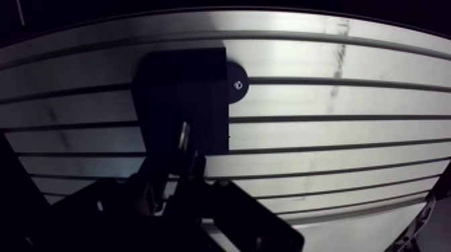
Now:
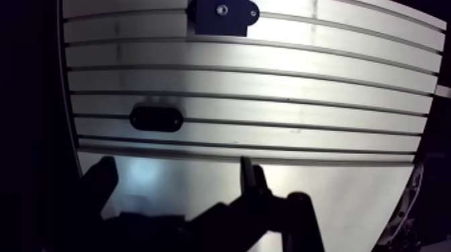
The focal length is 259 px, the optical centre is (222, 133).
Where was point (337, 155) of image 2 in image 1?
[344, 208]
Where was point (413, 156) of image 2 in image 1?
[426, 193]
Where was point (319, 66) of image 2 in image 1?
[335, 137]
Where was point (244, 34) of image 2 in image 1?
[228, 152]
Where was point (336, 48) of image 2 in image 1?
[362, 113]
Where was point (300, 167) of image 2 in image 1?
[301, 226]
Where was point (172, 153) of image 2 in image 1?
hidden
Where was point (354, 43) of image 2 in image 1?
[387, 103]
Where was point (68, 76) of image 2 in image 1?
[20, 160]
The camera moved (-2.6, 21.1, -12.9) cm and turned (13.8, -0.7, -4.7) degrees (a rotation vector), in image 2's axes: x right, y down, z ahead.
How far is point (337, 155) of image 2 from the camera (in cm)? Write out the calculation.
In image 1: (344, 208)
Lens distortion: too large to triangulate
Depth by eye ≈ 50.6 cm
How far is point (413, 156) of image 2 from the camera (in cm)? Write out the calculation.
In image 1: (426, 193)
Lens distortion: too large to triangulate
Depth by eye ≈ 50.4 cm
